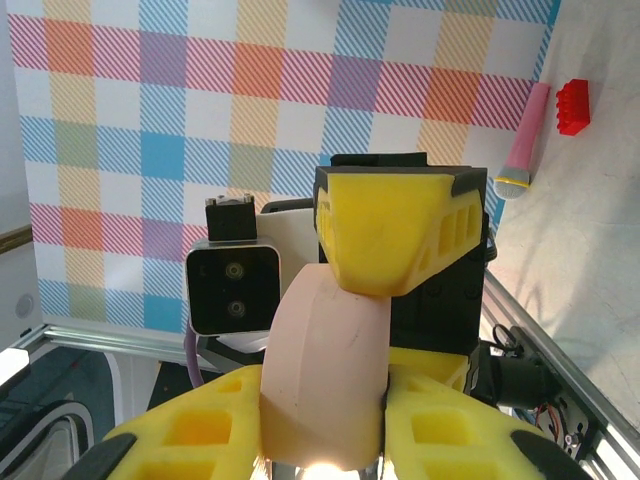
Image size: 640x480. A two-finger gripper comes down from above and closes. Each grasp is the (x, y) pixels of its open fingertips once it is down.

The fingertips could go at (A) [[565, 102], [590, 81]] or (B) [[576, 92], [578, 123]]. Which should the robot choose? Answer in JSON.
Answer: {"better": "A", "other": "too_narrow"}

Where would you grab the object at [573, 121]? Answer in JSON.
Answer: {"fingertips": [[560, 136], [596, 84]]}

